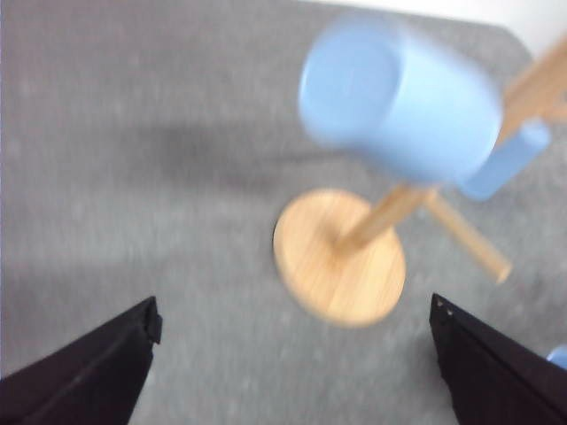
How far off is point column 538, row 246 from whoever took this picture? around 57.3 centimeters
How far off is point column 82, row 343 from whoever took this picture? around 9.7 centimeters
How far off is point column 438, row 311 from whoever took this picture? around 12.0 centimeters
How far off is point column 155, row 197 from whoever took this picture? around 38.7 centimeters
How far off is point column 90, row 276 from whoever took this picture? around 33.0 centimeters
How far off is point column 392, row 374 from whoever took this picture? around 38.8 centimeters
